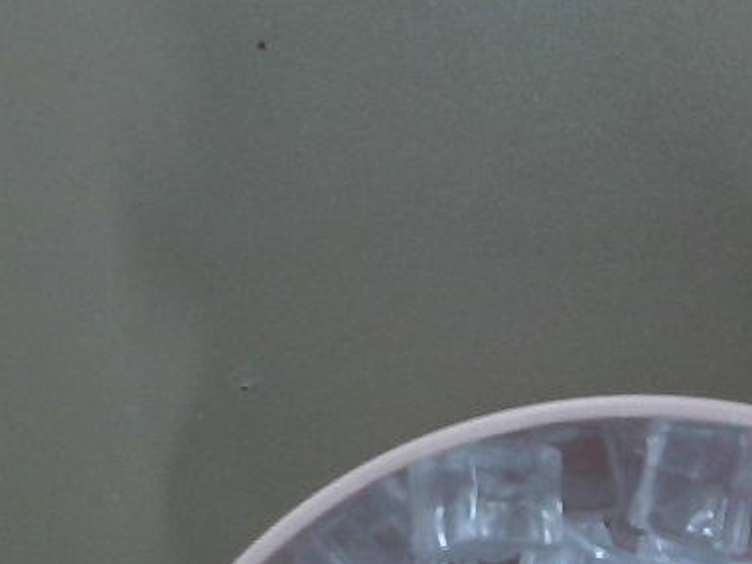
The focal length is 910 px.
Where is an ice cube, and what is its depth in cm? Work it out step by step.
Location: (484, 503)
Endpoints: (409, 506), (558, 498)
Span in pixels = √((558 - 409)² + (506 - 498)²) = 149 px
Real span ≈ 2.9 cm
Depth = focal length × real span / span in pixels = 910 × 2.9 / 149 = 17.7 cm
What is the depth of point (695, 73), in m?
0.248
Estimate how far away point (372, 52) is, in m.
0.253
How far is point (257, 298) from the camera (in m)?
0.259
